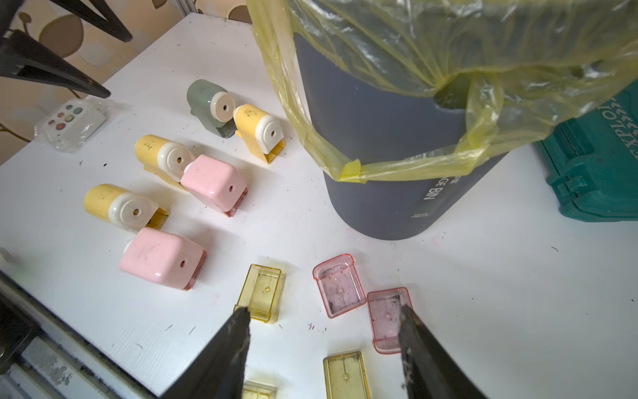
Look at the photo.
1. find the forward offset of the loose pink trays at [340, 286] from the fingertips along the gripper's pointing direction
About 15.7 cm, forward only.
2. Say whether the arm needs to shift left or right to align with the loose pink trays at [340, 286].
Confirmed: right.
